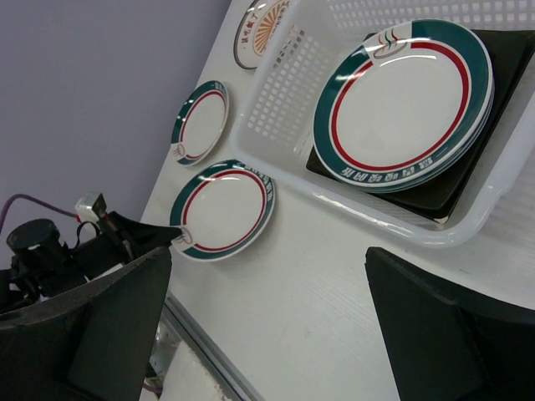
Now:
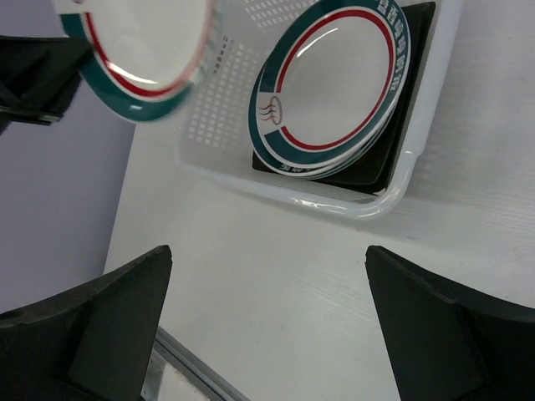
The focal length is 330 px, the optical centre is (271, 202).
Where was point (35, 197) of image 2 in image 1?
[84, 155]
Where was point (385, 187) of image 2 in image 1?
[448, 216]
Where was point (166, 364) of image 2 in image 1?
[181, 341]
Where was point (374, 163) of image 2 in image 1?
[441, 189]
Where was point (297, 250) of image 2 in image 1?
[337, 259]
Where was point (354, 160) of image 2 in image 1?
[421, 182]
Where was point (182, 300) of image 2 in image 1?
[208, 283]
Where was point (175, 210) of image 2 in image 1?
[216, 194]
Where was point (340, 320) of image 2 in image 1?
[370, 339]
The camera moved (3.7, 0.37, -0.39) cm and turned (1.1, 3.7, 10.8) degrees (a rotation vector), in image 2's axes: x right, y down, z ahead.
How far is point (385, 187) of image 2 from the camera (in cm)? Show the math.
Match in image 1: (448, 216)
Lens distortion: small
Corrected for the turn = (448, 216) rotated by (-1.1, -3.7, -10.8) degrees = (422, 191)
Parallax in x = 422 − 385 = 37 px
Pixels from centre = 422 − 271 = 151 px
Depth = (focal length × move right − pixels from centre × move ahead) ÷ parallax = (330 × 3.7 − 151 × (-0.39)) ÷ 37 = (1221 − (-58.89)) ÷ 37 = 1279.89 ÷ 37 = 34.6 cm
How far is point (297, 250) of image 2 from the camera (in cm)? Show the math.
Match in image 1: (337, 259)
Lens distortion: small
Corrected for the turn = (337, 259) rotated by (-1.1, -3.7, -10.8) degrees = (325, 254)
Parallax in x = 325 − 297 = 28 px
Pixels from centre = 325 − 271 = 54 px
Depth = (focal length × move right − pixels from centre × move ahead) ÷ parallax = (330 × 3.7 − 54 × (-0.39)) ÷ 28 = (1221 − (-21.06)) ÷ 28 = 1242.06 ÷ 28 = 44.4 cm
